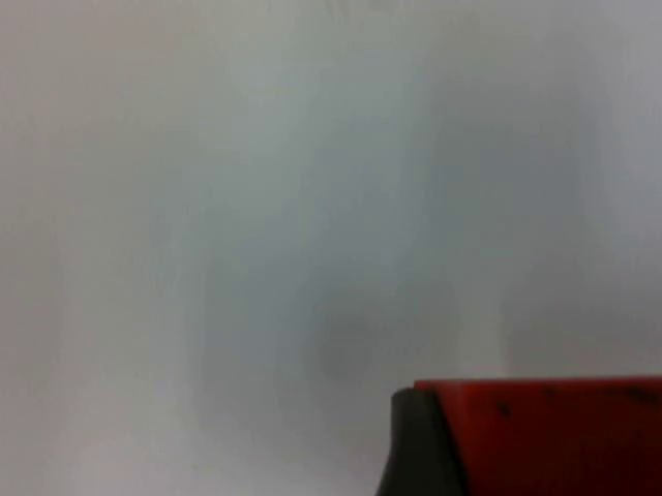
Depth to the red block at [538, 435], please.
around 8.8 centimetres
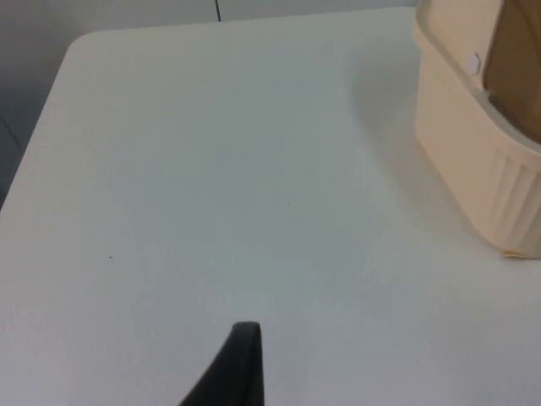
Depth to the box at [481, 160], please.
around 42.4 centimetres
